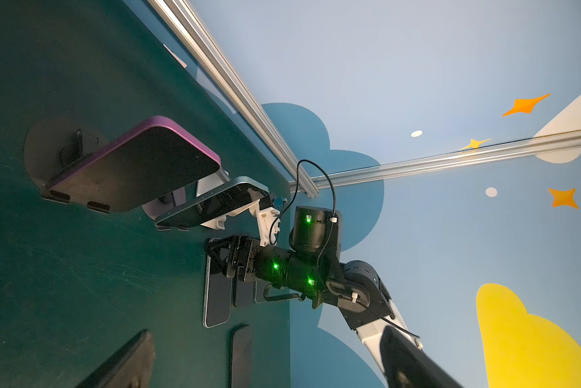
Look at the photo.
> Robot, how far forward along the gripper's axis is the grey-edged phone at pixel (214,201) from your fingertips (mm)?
Along where the gripper points, the separation between its tips and the grey-edged phone at pixel (214,201) is 184 millimetres.
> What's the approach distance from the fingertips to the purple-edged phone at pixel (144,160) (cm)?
The forward offset of the purple-edged phone at pixel (144,160) from the gripper's fingertips along the tool axis is 11.1 centimetres.
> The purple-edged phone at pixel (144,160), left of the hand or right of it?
Compared with the jaws, the purple-edged phone at pixel (144,160) is off to the left.
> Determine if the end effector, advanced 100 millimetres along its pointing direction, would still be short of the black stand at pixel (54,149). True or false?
true
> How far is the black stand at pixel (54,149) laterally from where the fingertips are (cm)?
The horizontal offset in the image from the tool tip to the black stand at pixel (54,149) is 20.8 centimetres left.
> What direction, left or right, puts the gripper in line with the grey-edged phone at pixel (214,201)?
The side of the gripper that the grey-edged phone at pixel (214,201) is on is the left.
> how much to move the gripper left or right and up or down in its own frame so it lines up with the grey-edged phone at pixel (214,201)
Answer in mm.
To center the grey-edged phone at pixel (214,201) on the tool axis, the gripper moves 59 millimetres left and 26 millimetres down.
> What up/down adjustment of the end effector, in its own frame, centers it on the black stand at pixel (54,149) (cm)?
In the tool frame, the vertical correction needed to align with the black stand at pixel (54,149) is 3.8 centimetres up.
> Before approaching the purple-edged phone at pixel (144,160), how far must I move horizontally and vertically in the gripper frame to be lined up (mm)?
To center the purple-edged phone at pixel (144,160) on the tool axis, the gripper moves 92 millimetres left and 41 millimetres up.
